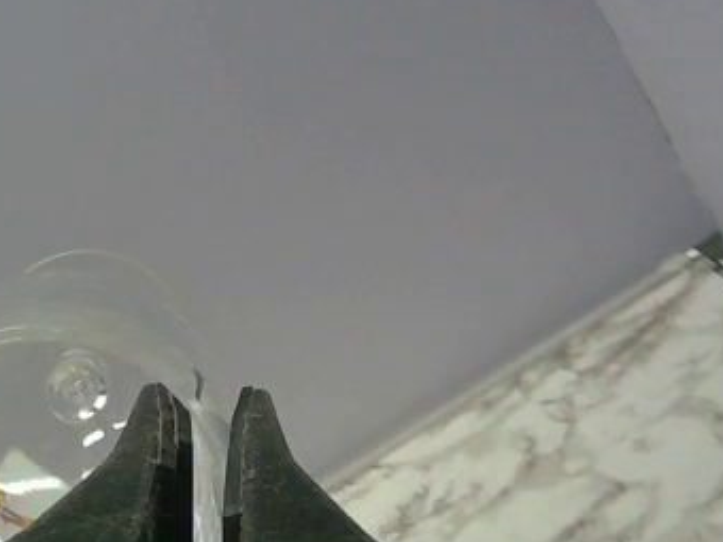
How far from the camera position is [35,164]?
26.15 inches

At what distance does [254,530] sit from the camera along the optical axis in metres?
0.081

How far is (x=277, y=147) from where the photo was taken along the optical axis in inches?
27.87

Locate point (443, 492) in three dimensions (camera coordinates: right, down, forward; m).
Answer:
(0.070, 0.193, 0.738)

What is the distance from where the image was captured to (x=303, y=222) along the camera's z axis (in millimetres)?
739

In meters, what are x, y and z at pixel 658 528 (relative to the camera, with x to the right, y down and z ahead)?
(0.202, 0.177, 0.596)

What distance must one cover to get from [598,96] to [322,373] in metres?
0.348

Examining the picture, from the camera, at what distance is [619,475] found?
2.126 feet

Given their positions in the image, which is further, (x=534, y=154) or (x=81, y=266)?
(x=534, y=154)

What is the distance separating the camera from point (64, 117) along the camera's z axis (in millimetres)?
656

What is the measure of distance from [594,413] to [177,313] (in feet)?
1.208

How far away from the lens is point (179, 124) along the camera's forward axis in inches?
26.80

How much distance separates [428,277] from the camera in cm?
78.7

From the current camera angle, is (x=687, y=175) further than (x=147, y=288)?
Yes

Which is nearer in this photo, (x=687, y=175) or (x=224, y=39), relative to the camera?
(x=224, y=39)

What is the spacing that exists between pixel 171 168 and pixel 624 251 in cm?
42.7

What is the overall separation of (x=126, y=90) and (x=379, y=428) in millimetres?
410

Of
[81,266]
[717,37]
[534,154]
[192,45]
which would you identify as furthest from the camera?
[534,154]

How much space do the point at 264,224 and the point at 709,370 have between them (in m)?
0.376

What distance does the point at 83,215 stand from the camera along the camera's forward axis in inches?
27.26

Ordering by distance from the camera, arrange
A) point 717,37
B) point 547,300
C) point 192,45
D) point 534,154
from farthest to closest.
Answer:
point 547,300, point 534,154, point 192,45, point 717,37

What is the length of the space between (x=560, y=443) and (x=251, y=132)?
36.2 centimetres

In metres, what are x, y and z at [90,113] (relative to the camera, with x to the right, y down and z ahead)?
(-0.220, -0.128, 0.659)
